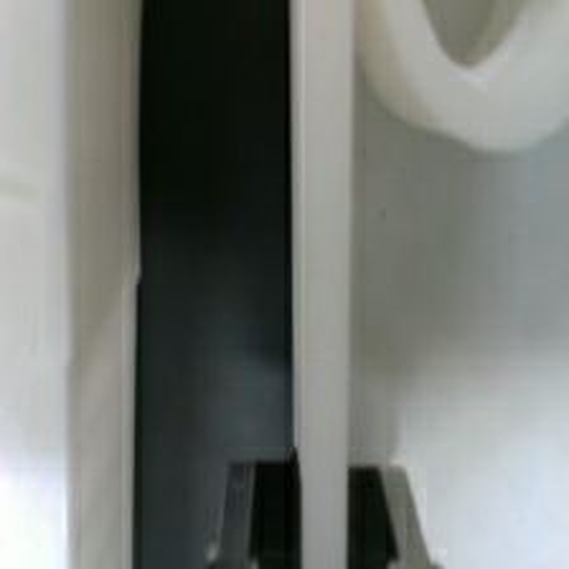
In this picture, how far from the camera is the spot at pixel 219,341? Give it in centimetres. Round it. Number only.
10
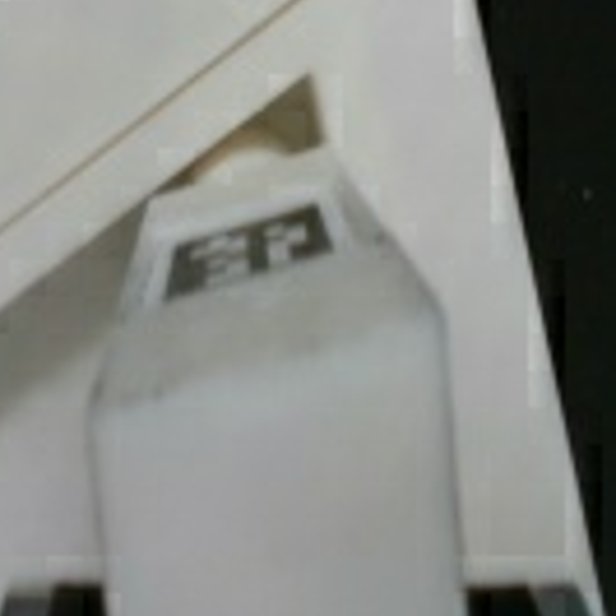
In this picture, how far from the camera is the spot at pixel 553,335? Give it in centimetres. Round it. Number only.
17
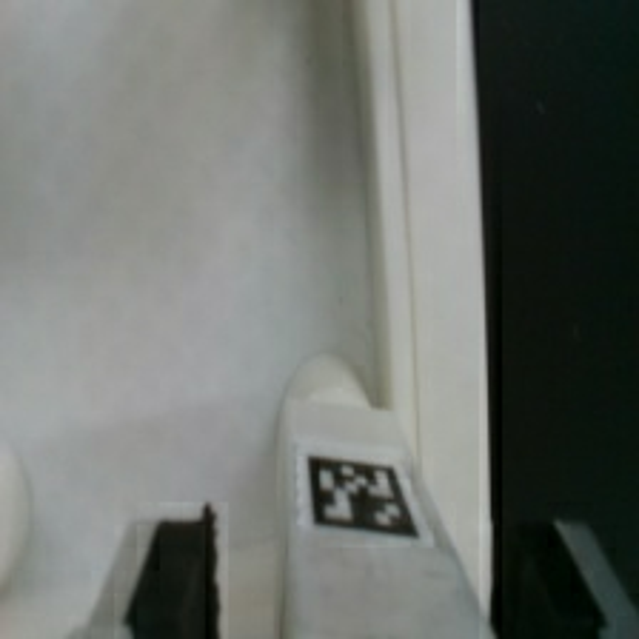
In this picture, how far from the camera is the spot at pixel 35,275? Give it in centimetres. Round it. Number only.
14
